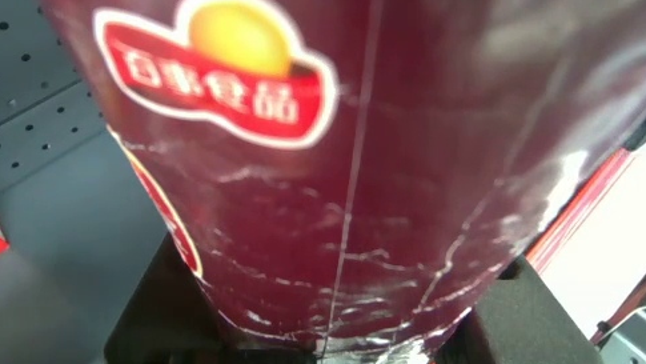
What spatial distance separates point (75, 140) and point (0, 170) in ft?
0.178

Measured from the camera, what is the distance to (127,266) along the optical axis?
0.940 ft

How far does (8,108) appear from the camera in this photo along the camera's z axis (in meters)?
0.272

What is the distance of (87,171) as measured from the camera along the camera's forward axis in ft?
1.057

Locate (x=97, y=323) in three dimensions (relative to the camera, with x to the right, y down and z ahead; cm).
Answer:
(-14.1, 8.8, 26.5)

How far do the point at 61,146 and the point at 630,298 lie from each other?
1.718 ft

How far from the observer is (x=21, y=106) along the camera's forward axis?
0.910ft

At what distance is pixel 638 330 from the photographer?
1.307ft

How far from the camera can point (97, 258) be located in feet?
0.942

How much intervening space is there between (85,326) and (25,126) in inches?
5.67

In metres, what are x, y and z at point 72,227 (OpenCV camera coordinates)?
(-0.177, 0.032, 0.297)

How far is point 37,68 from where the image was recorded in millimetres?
270

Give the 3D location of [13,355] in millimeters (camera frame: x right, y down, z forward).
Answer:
(-185, 104, 250)

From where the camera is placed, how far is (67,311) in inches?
10.49

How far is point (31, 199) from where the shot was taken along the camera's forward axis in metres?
0.305
